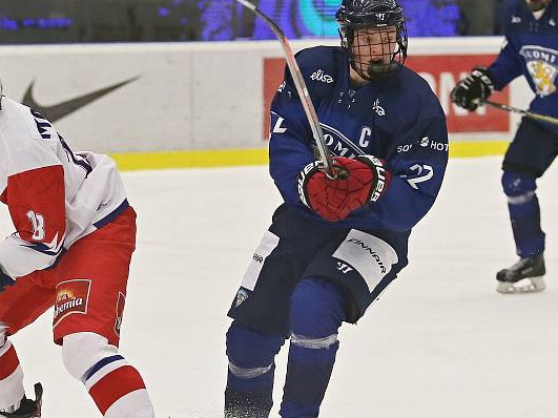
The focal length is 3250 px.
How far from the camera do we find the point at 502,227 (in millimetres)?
14224

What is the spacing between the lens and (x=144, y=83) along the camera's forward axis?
1799cm

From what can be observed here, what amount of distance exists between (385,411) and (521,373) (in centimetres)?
94

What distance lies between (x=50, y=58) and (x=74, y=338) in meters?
11.4

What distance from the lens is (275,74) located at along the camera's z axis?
1843cm

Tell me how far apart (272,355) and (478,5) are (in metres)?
13.6

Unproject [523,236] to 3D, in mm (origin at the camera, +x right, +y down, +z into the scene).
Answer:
(870, 99, 11559)

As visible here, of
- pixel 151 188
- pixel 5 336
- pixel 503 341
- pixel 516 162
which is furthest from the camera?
pixel 151 188

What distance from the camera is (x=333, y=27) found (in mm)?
19527

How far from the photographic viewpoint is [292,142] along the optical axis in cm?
680

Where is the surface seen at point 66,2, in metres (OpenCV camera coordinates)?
(-1.24, -1.20, 18.94)

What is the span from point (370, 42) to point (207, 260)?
6.04 metres

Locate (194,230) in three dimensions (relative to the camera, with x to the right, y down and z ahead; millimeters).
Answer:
(-365, 94, 14115)

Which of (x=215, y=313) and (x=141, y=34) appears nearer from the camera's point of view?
(x=215, y=313)

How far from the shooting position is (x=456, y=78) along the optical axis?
19.2 m

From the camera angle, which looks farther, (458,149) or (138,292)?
(458,149)

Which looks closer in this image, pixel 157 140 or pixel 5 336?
pixel 5 336

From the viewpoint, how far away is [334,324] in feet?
21.1

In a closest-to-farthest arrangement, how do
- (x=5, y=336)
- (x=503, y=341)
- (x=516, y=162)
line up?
(x=5, y=336) < (x=503, y=341) < (x=516, y=162)

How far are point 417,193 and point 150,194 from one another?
9.72m

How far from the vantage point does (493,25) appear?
20.3 metres

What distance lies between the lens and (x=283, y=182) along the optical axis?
674 cm

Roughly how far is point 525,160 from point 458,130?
786 centimetres
